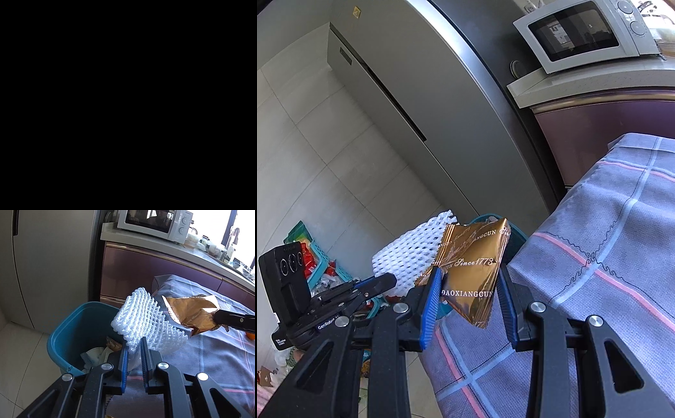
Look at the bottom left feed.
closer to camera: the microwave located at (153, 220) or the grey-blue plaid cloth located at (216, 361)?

Closer: the grey-blue plaid cloth

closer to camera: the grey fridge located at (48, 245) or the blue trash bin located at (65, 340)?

Closer: the blue trash bin

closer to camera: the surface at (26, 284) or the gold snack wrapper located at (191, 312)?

Closer: the gold snack wrapper located at (191, 312)

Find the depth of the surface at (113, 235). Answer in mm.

The camera is 533 millimetres from the surface at (113, 235).

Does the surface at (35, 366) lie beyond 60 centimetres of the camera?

yes

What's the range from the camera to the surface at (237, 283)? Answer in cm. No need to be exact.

Roughly 63 centimetres from the viewpoint.

